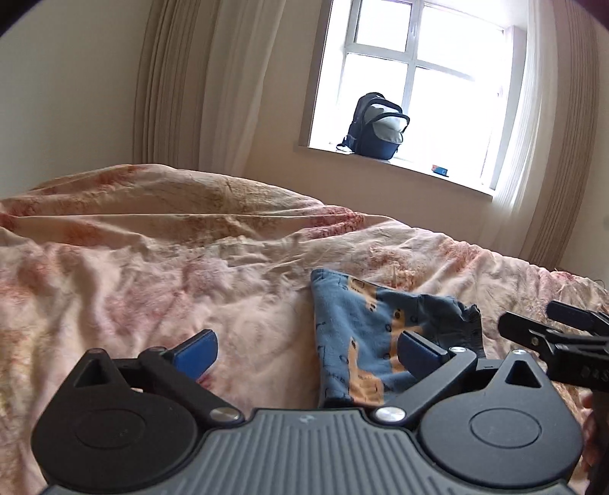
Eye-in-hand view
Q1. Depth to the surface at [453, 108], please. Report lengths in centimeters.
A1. 182.2 centimeters

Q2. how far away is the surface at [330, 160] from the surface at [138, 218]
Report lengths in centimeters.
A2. 142.2 centimeters

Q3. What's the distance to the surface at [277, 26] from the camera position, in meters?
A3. 1.257 meters

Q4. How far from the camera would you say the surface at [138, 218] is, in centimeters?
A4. 43.9 centimeters

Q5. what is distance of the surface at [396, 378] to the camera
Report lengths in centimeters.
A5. 23.0 centimeters

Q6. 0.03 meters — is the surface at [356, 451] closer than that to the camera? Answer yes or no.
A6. No

